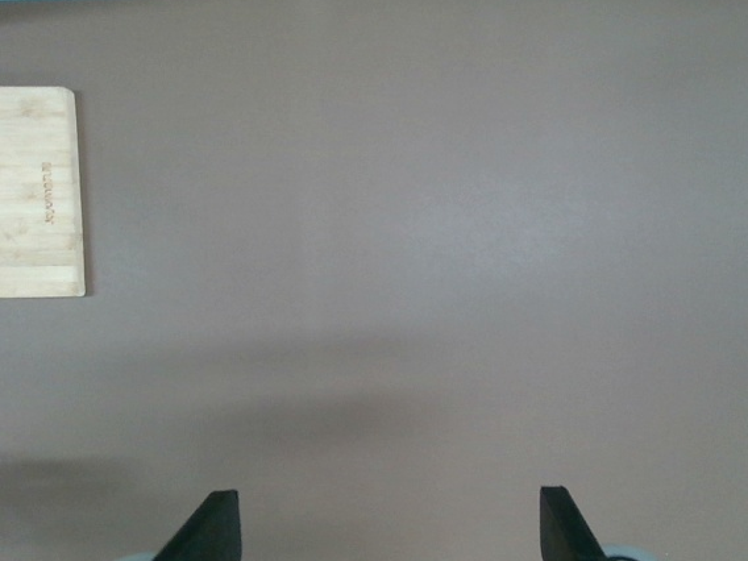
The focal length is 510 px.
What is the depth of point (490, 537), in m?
0.630
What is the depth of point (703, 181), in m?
0.606
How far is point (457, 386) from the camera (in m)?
0.618
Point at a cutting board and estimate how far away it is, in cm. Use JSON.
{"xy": [42, 250], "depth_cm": 58.9}
